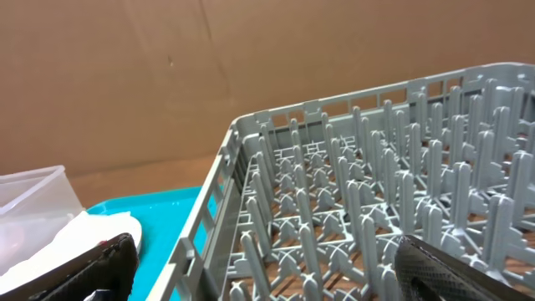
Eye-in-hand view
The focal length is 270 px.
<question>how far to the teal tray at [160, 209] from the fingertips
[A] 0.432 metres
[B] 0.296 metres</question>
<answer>A</answer>
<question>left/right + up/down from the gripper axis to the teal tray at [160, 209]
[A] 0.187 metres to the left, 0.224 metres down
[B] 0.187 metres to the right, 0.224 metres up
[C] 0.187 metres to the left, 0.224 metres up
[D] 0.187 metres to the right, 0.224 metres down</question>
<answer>A</answer>
